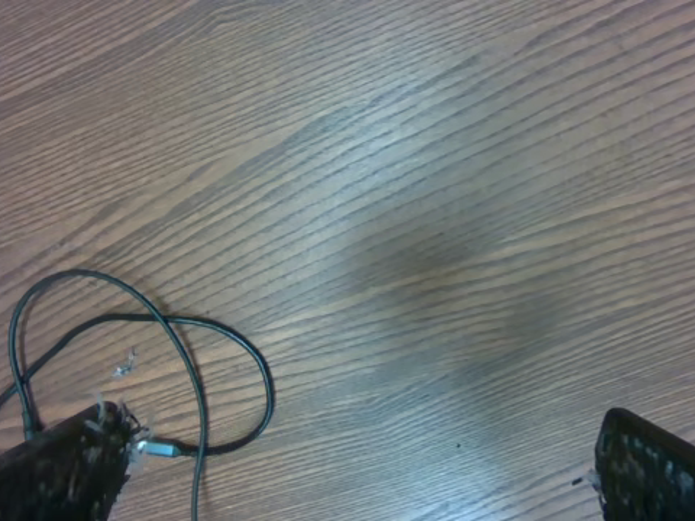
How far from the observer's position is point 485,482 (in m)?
0.325

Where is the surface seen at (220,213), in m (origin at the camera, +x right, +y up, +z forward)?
(-0.087, 0.032, 0.329)

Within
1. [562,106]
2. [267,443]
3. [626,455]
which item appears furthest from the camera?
[267,443]

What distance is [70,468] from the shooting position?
0.075 metres

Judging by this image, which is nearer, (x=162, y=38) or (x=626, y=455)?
(x=626, y=455)

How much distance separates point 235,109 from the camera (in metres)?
0.320

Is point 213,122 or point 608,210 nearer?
point 608,210

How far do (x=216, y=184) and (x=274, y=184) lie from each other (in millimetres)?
41

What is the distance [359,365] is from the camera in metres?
0.327

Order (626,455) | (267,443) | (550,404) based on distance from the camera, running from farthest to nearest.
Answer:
(267,443) > (550,404) > (626,455)

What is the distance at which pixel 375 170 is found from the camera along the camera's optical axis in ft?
1.026

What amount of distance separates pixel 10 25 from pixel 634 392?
1.630ft

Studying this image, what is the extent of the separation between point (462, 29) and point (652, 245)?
0.613 feet

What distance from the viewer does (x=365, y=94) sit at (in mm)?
309

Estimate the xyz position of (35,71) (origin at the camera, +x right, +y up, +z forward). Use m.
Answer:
(-0.217, 0.132, 0.335)

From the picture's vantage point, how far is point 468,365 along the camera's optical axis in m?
0.318

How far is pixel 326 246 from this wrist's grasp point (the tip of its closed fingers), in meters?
0.232

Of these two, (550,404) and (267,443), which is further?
(267,443)

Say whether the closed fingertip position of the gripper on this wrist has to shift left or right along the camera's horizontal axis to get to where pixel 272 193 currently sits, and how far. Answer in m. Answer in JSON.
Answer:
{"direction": "left", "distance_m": 0.055}

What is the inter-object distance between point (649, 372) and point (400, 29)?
281 millimetres

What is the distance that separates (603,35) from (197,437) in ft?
1.275

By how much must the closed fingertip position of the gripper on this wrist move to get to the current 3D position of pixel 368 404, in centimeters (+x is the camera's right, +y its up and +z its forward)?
(1.0, -6.7, 23.5)

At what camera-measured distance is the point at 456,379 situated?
32.0 centimetres

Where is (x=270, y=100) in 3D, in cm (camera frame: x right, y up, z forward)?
(-5.1, 10.7, 31.7)

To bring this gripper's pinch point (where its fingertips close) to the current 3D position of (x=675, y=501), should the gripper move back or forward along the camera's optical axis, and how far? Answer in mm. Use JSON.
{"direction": "back", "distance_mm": 25}

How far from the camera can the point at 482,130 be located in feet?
0.989

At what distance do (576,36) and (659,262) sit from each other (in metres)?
0.155
